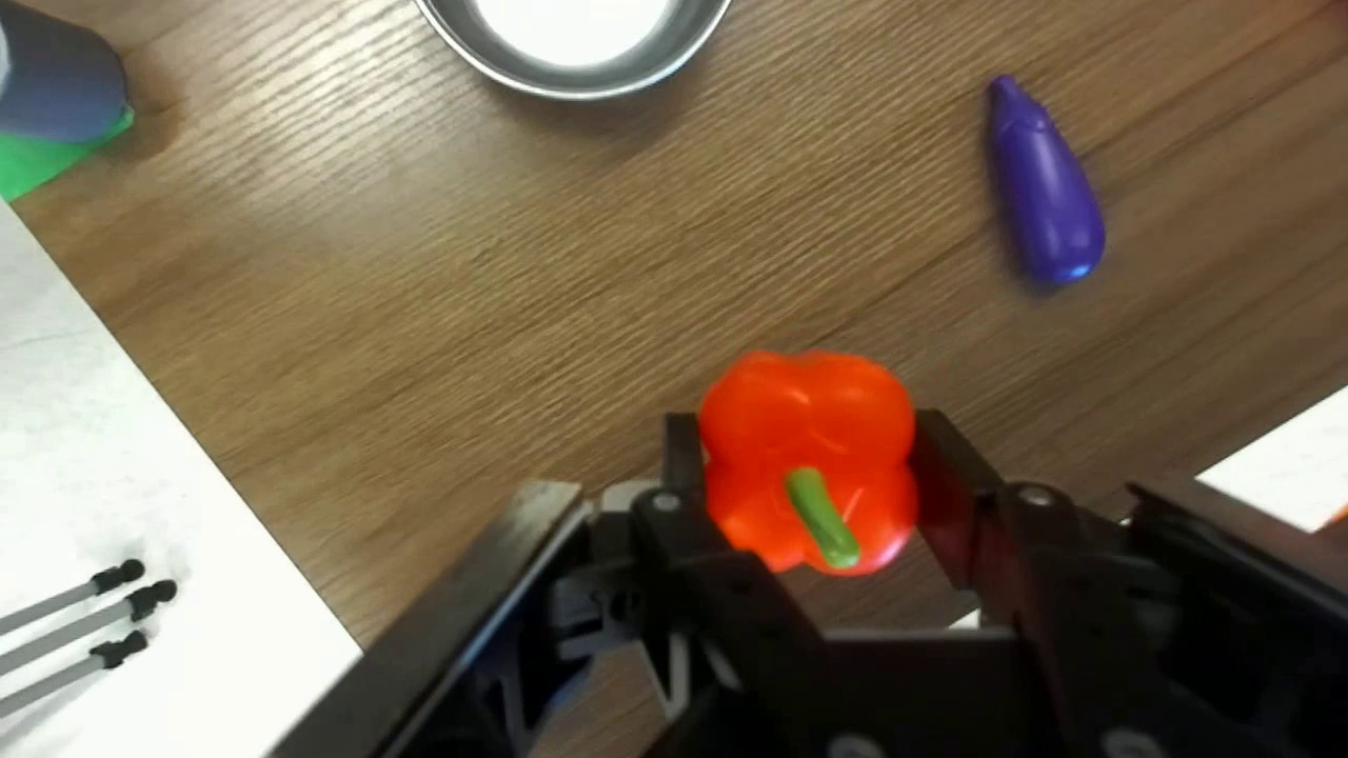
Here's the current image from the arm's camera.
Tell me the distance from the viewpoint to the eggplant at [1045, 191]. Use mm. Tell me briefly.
The eggplant at [1045, 191] sits 311 millimeters from the camera.
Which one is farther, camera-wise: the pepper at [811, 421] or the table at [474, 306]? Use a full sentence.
Of the pair the pepper at [811, 421] and the table at [474, 306], the one farther out is the table.
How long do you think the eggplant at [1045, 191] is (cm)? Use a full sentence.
The longest visible dimension of the eggplant at [1045, 191] is 8.8 centimeters.
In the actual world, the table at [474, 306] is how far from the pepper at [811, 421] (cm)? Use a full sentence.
The distance separating the table at [474, 306] and the pepper at [811, 421] is roughly 20.2 centimeters.
